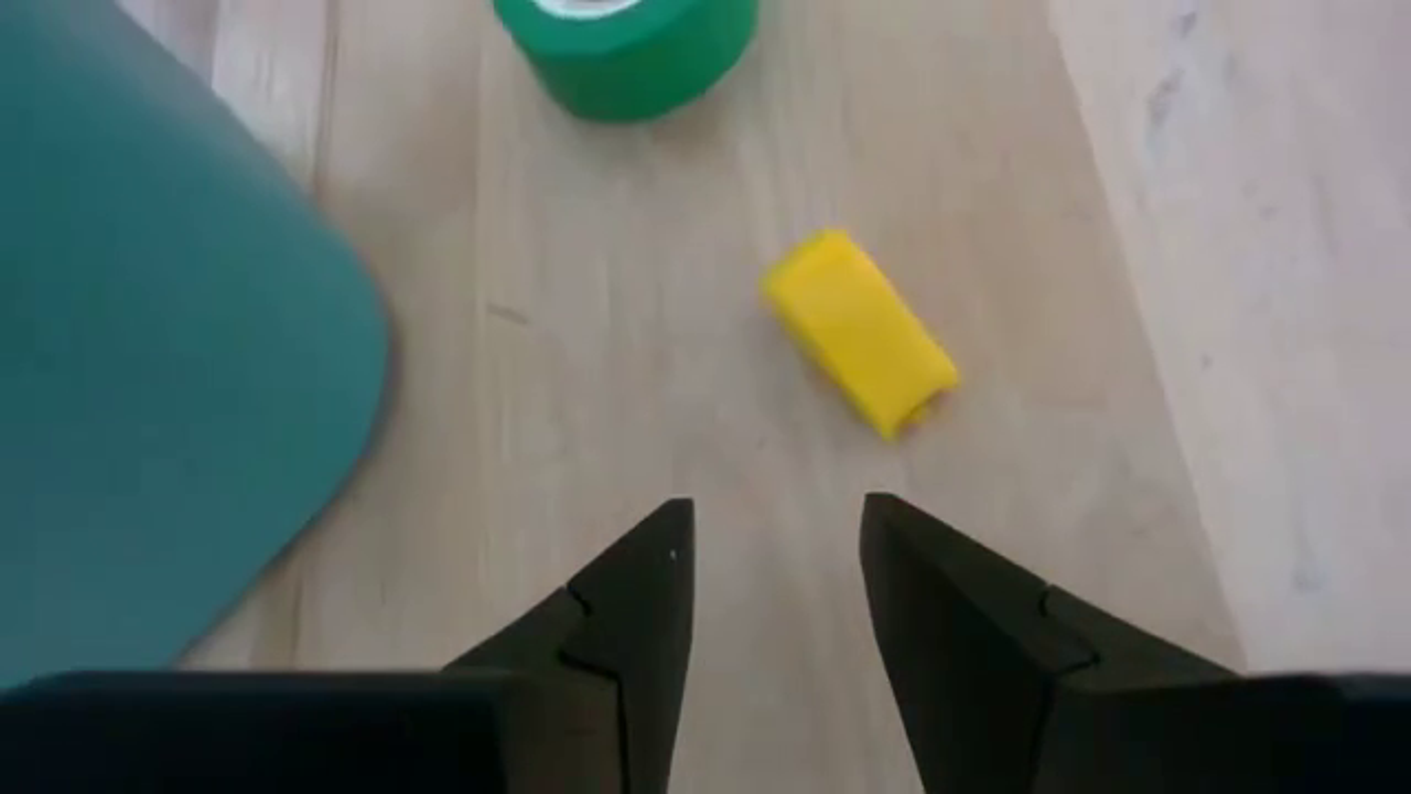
For the small yellow block seen at (x=858, y=331), the width is 2 cm.
Tip to tip, the small yellow block seen at (x=858, y=331) measures about 4 cm.
The small yellow block seen at (x=858, y=331) has a depth from the camera of 13 cm.
